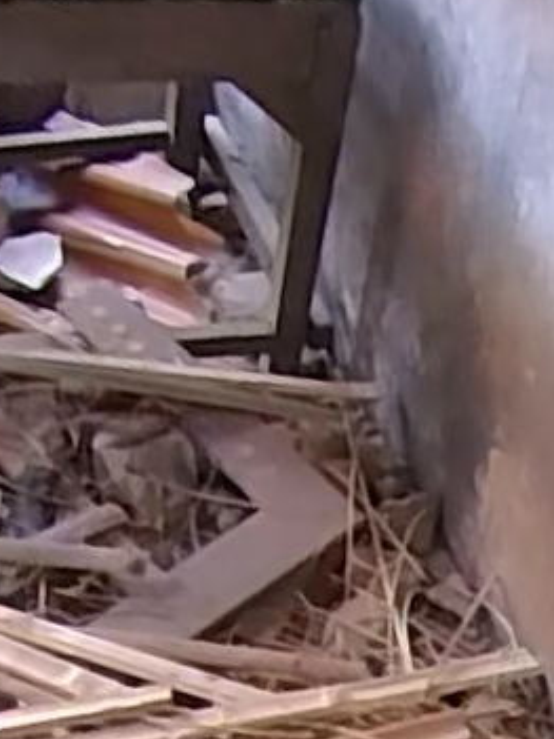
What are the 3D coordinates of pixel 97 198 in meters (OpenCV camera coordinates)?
(-0.210, -0.199, 1.679)

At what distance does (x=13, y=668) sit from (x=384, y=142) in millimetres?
610

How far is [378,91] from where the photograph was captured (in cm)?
135.1

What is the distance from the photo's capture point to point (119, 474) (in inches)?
50.86

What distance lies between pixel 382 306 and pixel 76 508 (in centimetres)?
37.8

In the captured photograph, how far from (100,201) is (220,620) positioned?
0.678 meters

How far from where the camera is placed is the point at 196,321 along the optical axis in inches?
59.17

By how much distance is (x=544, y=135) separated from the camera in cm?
104.7

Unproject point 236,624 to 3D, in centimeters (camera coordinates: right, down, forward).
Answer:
(-3.4, 21.6, 116.3)

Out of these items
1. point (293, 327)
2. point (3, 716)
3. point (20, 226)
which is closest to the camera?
point (3, 716)

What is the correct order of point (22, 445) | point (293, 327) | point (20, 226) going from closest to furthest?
point (22, 445), point (293, 327), point (20, 226)

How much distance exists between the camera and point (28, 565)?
1173 mm

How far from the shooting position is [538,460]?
113.1cm

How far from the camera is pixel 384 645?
1.173 metres

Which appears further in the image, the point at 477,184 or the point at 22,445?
the point at 22,445

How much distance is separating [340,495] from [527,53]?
0.433m

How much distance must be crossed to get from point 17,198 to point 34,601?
652mm

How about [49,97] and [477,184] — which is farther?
[49,97]

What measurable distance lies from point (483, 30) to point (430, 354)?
303 millimetres

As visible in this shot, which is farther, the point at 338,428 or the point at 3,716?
the point at 338,428

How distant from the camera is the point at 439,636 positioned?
1.209 m

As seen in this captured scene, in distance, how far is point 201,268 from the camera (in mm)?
1614

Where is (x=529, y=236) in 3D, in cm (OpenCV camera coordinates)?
(19.7, -10.2, 109.2)
